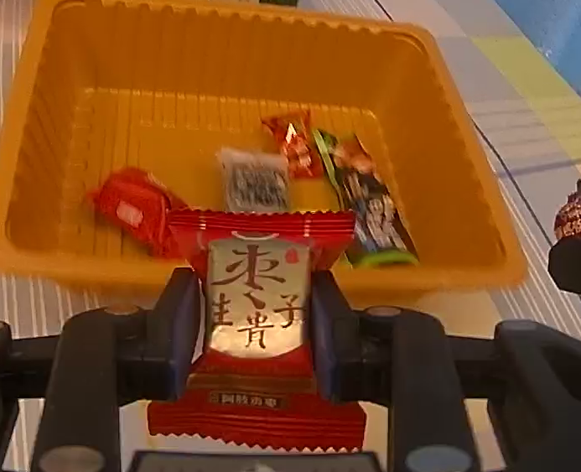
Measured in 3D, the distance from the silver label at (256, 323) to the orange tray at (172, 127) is 284 mm.
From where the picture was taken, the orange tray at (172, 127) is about 404 mm away.
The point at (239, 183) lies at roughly 356 mm from the camera.
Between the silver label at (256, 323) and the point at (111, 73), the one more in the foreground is the silver label at (256, 323).
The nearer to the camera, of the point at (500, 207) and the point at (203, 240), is the point at (203, 240).
